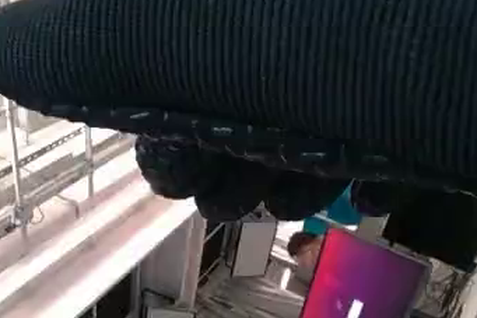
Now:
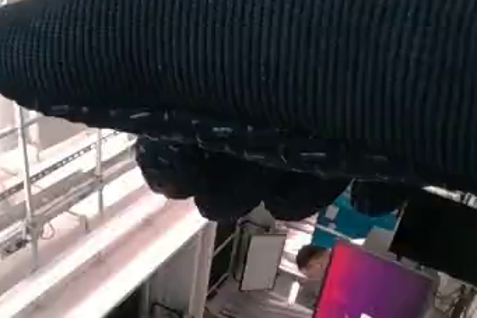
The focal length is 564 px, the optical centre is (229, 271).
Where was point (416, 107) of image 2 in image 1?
on the gripper
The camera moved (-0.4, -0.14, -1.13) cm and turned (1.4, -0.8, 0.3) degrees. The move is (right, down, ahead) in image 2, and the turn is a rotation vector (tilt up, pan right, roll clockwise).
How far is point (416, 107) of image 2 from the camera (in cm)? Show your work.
In image 1: it moves with the camera, so can't triangulate
Depth ≈ 6.3 cm
